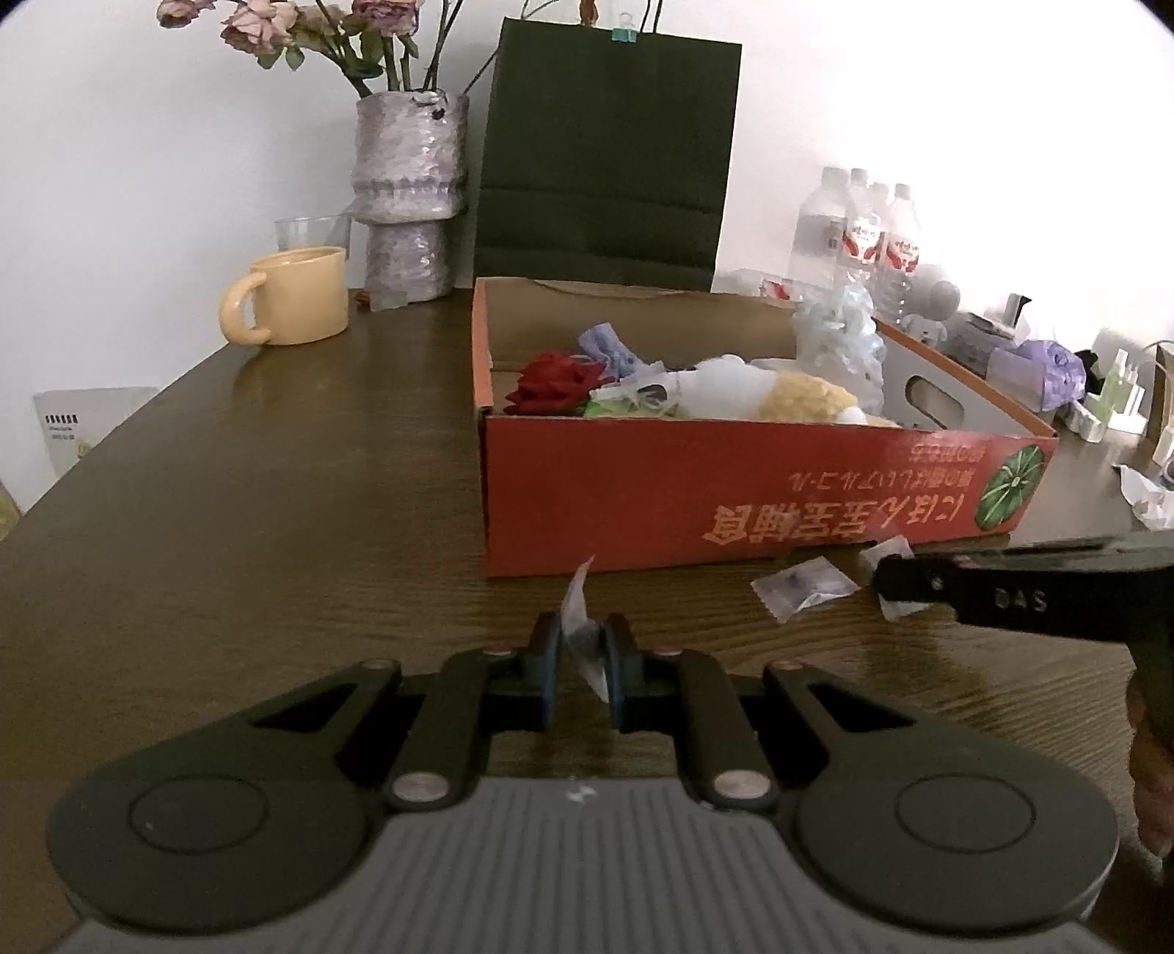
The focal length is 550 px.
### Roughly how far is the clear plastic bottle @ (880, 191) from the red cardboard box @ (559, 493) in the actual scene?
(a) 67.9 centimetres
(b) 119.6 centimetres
(a) 67.9 centimetres

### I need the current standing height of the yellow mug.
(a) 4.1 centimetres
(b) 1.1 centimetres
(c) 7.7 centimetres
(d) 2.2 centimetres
(c) 7.7 centimetres

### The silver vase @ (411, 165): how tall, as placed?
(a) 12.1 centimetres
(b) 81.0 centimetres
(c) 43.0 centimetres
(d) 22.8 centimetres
(d) 22.8 centimetres

